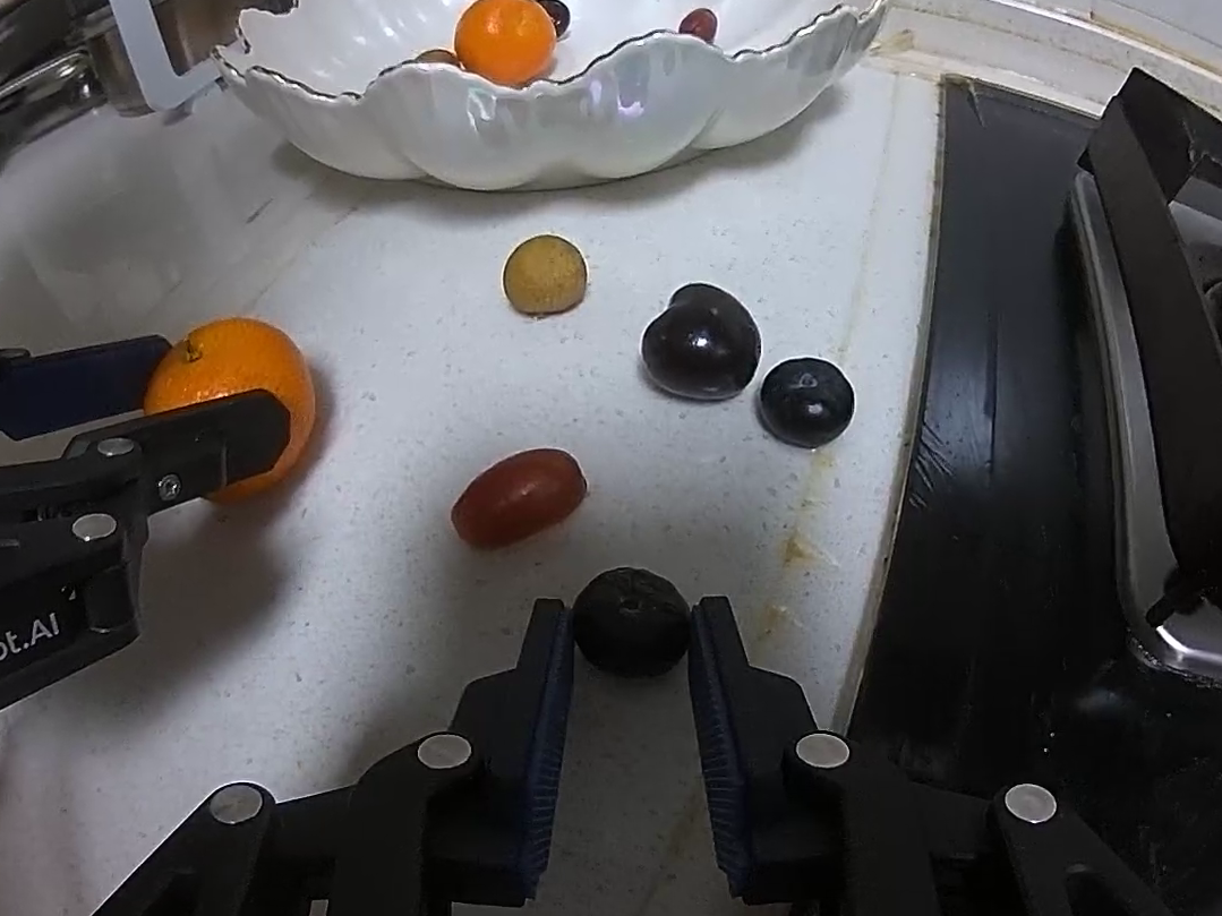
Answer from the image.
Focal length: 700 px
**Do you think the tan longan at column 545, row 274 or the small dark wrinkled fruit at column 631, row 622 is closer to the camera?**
The small dark wrinkled fruit

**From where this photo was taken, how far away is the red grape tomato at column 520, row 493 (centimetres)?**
14.3 centimetres

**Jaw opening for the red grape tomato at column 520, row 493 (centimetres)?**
1.7 centimetres

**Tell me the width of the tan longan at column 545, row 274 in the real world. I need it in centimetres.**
2.4 centimetres

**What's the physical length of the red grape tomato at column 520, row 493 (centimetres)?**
3.0 centimetres

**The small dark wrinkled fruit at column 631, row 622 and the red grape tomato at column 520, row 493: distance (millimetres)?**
37 millimetres

